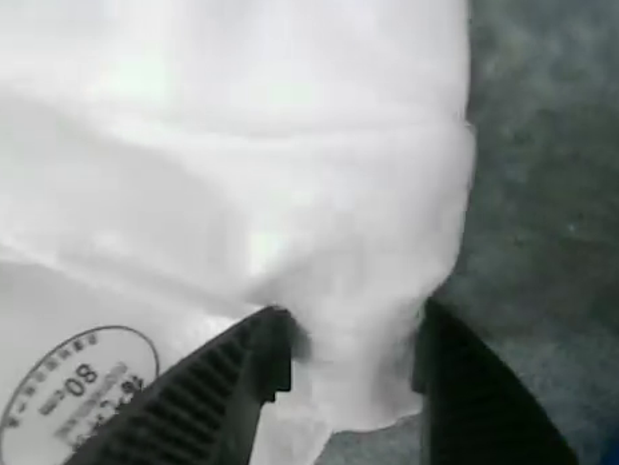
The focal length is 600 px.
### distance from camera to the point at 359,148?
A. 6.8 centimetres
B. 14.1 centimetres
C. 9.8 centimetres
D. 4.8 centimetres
C

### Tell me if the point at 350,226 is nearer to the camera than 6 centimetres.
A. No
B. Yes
A

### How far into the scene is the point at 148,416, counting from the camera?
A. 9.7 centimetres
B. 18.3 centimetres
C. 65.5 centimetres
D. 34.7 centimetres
A

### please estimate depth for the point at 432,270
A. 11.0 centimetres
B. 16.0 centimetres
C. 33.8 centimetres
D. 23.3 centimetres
A

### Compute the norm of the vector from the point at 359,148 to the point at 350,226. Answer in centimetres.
1.5 centimetres

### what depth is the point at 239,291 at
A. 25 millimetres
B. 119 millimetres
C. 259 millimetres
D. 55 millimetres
B

